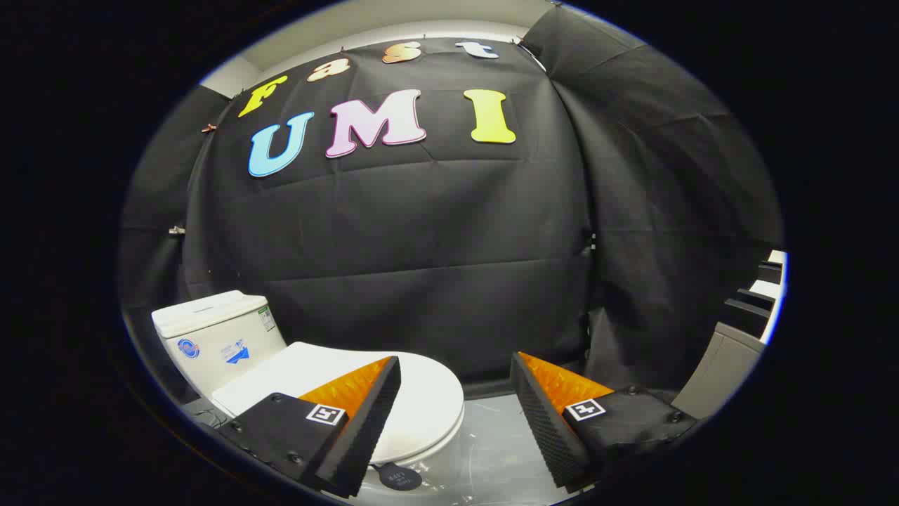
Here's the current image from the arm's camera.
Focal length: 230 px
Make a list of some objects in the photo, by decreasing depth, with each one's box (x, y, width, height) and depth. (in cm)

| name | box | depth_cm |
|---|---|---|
| yellow letter I | [464, 89, 52, 54] | 70.0 |
| pink letter M | [326, 89, 100, 69] | 65.3 |

